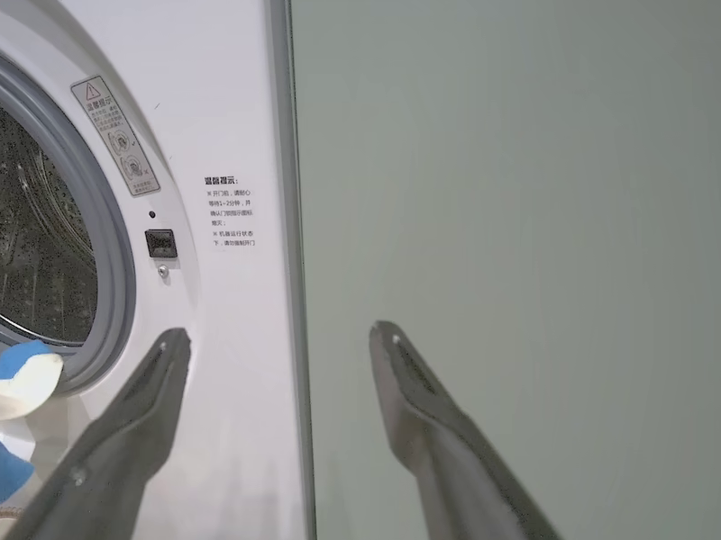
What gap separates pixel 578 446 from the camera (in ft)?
1.075

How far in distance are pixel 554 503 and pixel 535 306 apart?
17.5 cm

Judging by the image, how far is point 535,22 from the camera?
22.3 centimetres

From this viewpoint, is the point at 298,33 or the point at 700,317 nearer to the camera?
the point at 298,33

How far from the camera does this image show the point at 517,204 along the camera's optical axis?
258 millimetres

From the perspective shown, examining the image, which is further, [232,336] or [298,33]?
[232,336]

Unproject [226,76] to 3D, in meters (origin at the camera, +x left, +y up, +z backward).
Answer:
(0.073, 0.106, -0.235)

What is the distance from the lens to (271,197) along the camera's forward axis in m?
0.262

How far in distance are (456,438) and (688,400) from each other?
30.4cm

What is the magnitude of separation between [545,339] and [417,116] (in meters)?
0.158

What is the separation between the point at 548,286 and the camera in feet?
0.913

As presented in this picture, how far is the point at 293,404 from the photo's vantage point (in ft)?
1.080

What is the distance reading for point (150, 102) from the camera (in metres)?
0.240

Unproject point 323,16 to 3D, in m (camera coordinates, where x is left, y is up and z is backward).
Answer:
(0.019, 0.127, -0.222)

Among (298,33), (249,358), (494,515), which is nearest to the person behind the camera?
(494,515)

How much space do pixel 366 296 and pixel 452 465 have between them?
0.215 meters

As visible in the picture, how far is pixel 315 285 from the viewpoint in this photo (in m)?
0.284

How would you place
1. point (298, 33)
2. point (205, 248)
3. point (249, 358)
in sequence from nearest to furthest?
point (298, 33)
point (205, 248)
point (249, 358)

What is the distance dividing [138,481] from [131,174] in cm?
26.1

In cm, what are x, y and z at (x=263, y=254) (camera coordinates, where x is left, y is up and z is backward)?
(6.2, 1.0, -27.7)

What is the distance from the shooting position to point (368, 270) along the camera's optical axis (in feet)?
0.915

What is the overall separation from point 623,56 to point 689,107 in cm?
4.2
